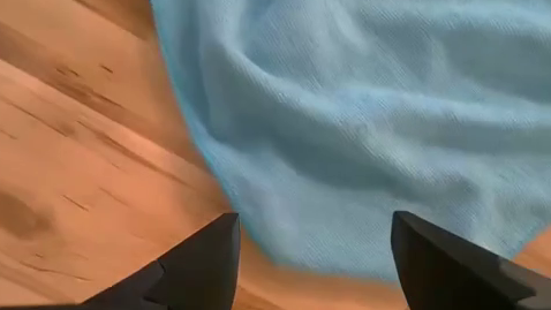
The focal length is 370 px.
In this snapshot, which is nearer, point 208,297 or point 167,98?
point 208,297

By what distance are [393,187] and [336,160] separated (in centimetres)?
3.5

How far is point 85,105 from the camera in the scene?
0.625ft

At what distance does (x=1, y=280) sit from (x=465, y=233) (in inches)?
9.36

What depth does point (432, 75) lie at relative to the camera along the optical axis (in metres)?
0.200

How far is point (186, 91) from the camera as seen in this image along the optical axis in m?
0.191

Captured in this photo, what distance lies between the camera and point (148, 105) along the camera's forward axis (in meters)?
0.193

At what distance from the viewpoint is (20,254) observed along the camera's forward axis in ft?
0.605

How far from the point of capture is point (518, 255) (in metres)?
0.207

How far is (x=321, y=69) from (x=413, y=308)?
0.451 ft

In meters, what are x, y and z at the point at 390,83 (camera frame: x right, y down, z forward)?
(0.061, -0.038, 0.199)

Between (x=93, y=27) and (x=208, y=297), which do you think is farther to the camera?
(x=93, y=27)

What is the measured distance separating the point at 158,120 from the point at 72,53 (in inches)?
2.15

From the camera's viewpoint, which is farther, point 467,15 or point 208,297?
point 467,15

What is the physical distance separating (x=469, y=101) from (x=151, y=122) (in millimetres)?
169

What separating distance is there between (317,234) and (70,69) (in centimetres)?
15.2

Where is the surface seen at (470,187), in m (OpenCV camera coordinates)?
(0.105, 0.017, 0.197)

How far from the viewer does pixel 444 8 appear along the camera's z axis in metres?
0.202

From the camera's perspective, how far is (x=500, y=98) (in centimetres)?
20.1

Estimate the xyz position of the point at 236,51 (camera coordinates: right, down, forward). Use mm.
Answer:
(-19, -51, 187)

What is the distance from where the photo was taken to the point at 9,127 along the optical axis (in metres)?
0.187
